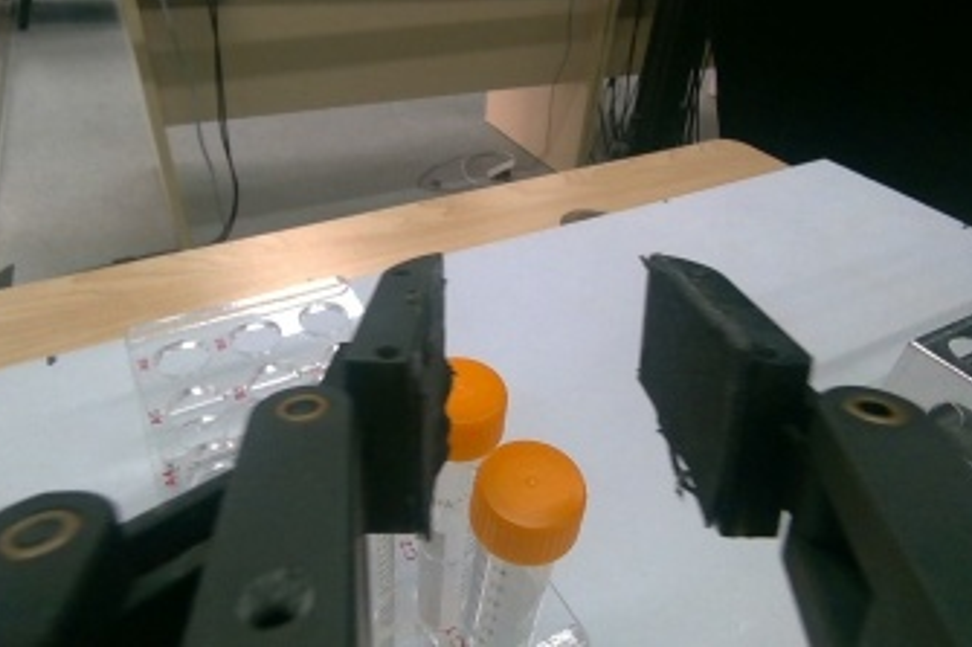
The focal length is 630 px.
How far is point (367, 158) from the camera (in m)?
2.036
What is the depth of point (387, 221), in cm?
45.3
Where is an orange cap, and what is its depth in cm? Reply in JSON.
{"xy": [526, 512], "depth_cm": 11.0}
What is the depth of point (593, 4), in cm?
161.8
